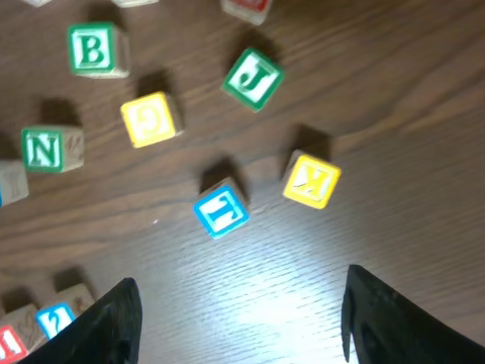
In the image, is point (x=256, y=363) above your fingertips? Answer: No.
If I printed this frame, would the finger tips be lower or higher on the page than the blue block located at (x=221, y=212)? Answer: In the frame, the finger tips appear lower than the blue block located at (x=221, y=212).
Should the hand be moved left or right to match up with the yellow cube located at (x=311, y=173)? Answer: Right.
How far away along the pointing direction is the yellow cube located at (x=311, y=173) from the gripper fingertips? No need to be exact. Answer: 13 centimeters.
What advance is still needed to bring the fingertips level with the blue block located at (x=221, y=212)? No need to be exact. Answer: 13 centimeters.
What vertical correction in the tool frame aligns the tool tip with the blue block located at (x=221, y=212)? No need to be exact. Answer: The gripper should go 4 centimeters down.
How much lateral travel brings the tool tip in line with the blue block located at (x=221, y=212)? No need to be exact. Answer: Left 1 centimeter.
